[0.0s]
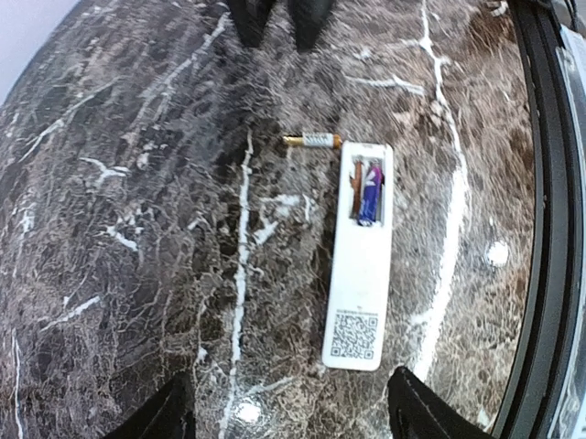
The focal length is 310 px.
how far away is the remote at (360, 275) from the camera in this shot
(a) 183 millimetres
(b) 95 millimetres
a
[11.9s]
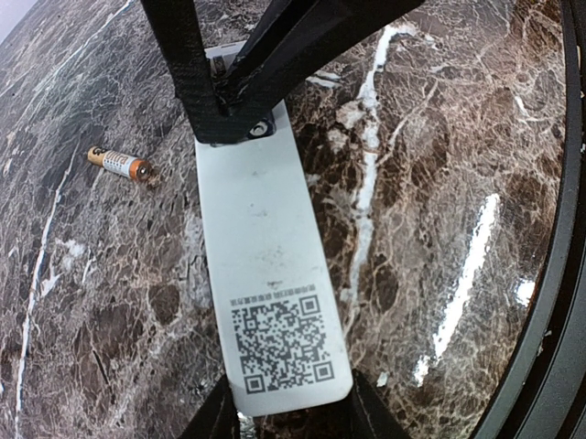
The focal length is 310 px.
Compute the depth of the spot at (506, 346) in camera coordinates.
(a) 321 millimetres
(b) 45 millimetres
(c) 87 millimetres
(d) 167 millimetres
c
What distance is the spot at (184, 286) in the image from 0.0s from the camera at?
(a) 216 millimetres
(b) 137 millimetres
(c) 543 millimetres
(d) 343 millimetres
a
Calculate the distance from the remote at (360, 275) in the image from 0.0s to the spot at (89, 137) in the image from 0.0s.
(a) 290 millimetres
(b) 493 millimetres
a
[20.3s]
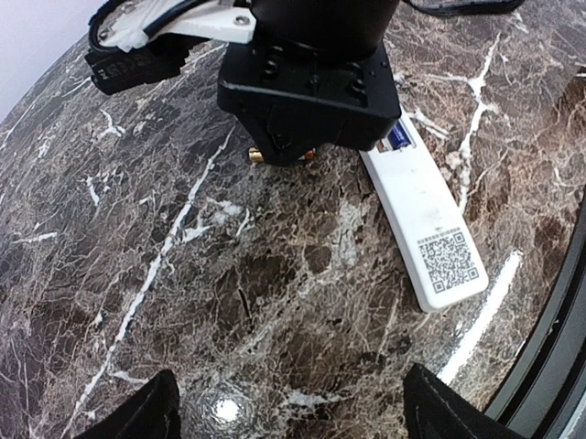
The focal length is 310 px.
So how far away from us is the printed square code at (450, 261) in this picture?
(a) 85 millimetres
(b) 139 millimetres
b
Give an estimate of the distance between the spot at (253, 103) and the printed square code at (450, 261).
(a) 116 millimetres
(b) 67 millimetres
a
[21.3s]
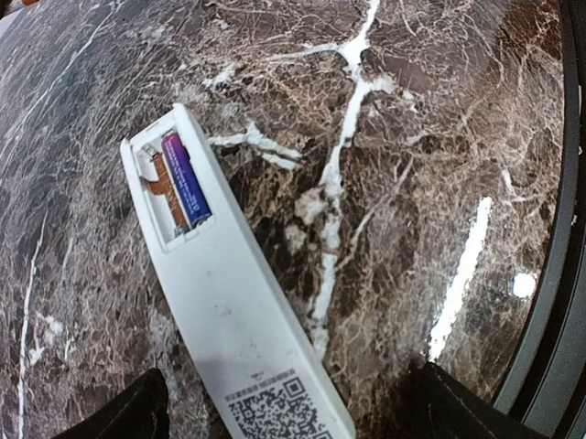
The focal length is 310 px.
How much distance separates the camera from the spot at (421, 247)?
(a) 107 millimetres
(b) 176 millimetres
a
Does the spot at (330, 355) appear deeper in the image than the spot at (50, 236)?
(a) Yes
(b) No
b
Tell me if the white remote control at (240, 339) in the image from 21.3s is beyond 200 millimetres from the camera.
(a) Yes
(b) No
b
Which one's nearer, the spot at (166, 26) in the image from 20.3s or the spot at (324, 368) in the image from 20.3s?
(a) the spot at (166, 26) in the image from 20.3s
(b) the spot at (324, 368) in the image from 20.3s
a
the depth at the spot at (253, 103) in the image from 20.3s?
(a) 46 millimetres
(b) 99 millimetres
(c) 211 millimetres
b
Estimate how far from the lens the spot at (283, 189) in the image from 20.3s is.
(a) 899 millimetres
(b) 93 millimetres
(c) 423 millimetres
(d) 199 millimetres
d
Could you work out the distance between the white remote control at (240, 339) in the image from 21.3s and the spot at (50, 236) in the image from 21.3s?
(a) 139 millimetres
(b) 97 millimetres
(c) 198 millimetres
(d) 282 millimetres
a
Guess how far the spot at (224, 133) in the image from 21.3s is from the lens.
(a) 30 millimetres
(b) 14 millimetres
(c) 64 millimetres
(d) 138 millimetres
d
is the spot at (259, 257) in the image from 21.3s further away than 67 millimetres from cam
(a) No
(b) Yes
b
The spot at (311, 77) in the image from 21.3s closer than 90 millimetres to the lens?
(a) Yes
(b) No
b
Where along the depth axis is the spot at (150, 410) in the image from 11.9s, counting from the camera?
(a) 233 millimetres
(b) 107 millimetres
b
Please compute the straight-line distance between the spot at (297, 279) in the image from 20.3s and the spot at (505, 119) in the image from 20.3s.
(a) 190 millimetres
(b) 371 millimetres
a
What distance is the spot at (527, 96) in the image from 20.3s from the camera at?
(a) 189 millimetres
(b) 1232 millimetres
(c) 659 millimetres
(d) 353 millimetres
a
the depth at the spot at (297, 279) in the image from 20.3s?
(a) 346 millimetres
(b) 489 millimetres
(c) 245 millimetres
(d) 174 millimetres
d
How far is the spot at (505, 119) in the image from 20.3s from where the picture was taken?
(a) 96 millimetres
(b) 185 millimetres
b
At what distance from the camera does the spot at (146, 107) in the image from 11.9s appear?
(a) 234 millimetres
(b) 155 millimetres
b
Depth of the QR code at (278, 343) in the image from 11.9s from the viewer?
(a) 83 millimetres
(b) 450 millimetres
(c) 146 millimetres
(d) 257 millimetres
a
